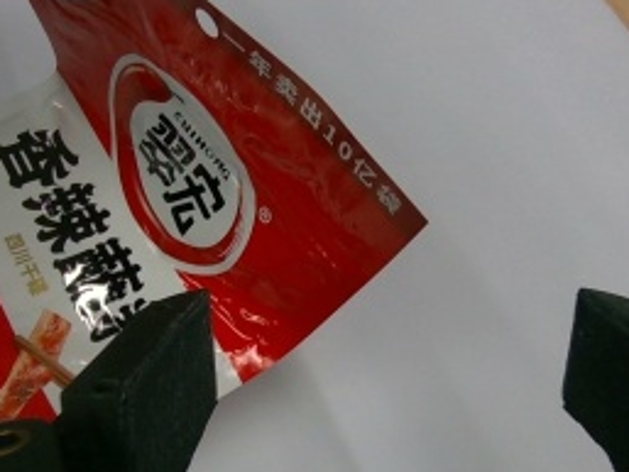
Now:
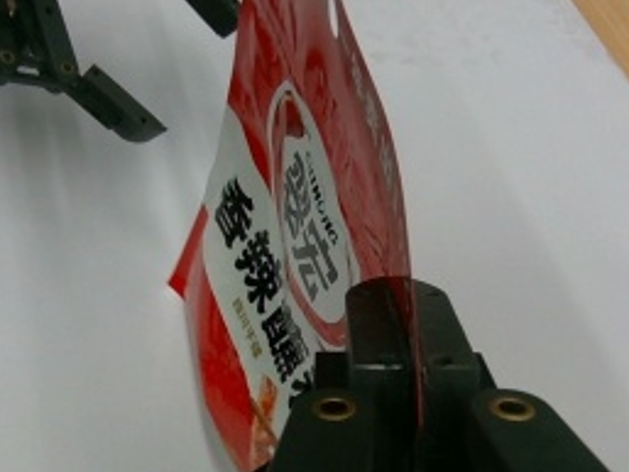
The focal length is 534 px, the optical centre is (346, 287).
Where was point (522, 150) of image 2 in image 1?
[501, 86]
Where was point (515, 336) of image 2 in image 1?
[522, 309]
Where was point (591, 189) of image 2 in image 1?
[581, 128]
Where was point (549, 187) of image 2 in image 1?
[536, 128]
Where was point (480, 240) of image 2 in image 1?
[468, 197]
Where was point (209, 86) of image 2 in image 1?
hidden
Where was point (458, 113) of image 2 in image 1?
[423, 44]
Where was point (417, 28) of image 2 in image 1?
out of view
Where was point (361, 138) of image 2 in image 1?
moved
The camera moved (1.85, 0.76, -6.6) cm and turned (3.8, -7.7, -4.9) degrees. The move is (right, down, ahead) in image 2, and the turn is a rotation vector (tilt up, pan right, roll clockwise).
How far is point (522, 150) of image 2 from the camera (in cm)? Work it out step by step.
Same point in image 1: (501, 86)
Lens distortion: small
With the camera's turn undone = (501, 86) rotated by (-3.8, 7.7, 4.9) degrees = (594, 134)
Shift in x = 594 - 522 = 72 px
Pixels from centre = 594 - 346 = 248 px
Depth = (focal length * move right - pixels from centre * move ahead) / shift = (534 * 1.85 - 248 * (-6.6)) / 72 = (987.9 - (-1636.8)) / 72 = 2624.7 / 72 = 36.5 cm
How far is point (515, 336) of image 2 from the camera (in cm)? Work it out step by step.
Same point in image 1: (522, 309)
Lens distortion: small
With the camera's turn undone = (522, 309) rotated by (-3.8, 7.7, 4.9) degrees = (603, 366)
Shift in x = 603 - 515 = 88 px
Pixels from centre = 603 - 346 = 257 px
Depth = (focal length * move right - pixels from centre * move ahead) / shift = (534 * 1.85 - 257 * (-6.6)) / 88 = (987.9 - (-1696.2)) / 88 = 2684.1 / 88 = 30.5 cm
